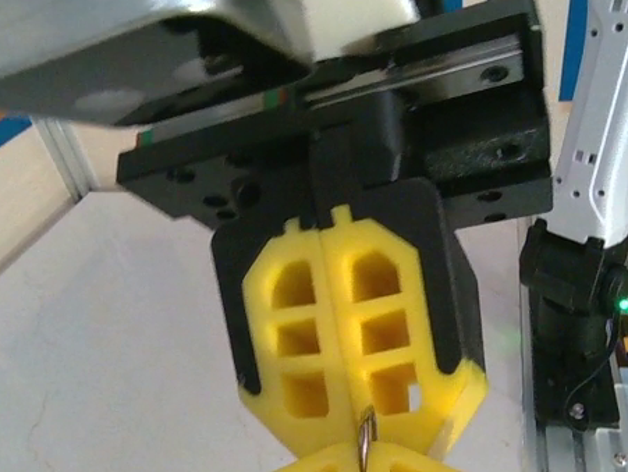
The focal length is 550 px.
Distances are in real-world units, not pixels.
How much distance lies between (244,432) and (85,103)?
473 mm

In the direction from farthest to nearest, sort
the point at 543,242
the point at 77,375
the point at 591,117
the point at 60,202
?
1. the point at 60,202
2. the point at 77,375
3. the point at 543,242
4. the point at 591,117

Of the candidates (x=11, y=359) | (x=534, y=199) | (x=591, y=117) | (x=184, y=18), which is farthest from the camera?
(x=11, y=359)

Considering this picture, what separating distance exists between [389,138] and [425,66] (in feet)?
0.06

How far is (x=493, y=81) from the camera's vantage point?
0.12 metres

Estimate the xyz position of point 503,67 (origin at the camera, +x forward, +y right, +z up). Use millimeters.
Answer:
(113, 39, 35)

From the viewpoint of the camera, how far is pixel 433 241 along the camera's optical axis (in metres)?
0.10

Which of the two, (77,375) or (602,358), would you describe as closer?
(602,358)

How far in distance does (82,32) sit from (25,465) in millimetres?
569

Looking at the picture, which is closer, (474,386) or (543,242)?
(474,386)

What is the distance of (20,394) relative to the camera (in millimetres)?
599

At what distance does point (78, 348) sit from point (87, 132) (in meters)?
0.43

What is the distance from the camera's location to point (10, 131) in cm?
87.1

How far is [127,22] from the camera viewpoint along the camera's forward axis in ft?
0.21

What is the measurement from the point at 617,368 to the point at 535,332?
0.08 m

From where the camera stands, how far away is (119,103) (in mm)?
85

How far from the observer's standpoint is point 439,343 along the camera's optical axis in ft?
0.34

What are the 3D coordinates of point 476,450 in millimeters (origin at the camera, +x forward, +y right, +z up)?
(449, 139, -184)

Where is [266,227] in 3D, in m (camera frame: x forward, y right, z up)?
(0.121, -0.010, 0.002)

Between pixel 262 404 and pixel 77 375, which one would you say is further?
pixel 77 375

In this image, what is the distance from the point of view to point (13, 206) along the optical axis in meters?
0.88

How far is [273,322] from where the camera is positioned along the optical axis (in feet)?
0.38

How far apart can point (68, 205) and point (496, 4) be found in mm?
989
